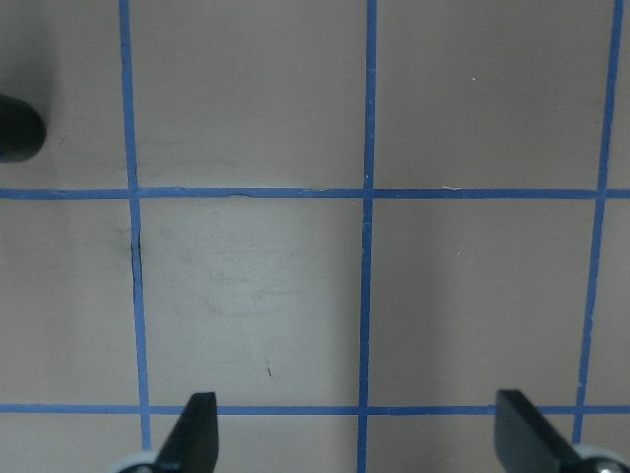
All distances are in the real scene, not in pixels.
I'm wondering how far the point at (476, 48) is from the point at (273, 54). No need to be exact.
8 in

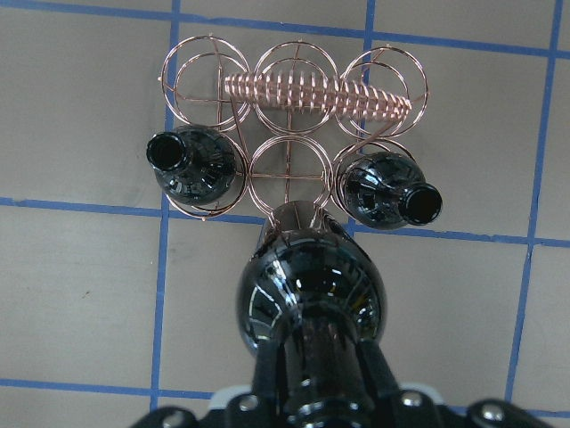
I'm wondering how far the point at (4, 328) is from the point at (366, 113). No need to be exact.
22 in

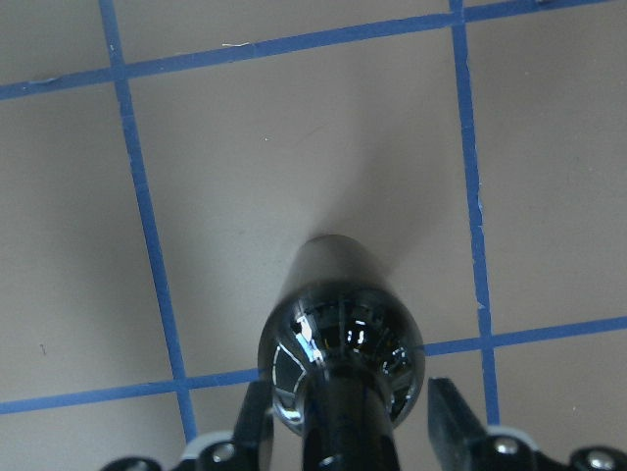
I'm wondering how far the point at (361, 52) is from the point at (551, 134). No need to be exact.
6 in

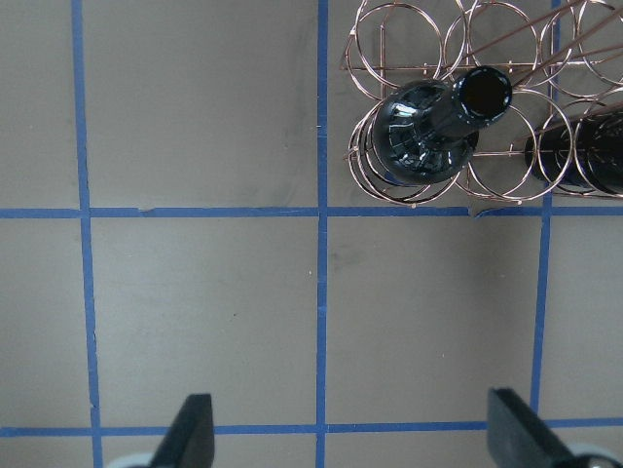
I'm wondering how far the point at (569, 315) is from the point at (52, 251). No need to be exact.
22 in

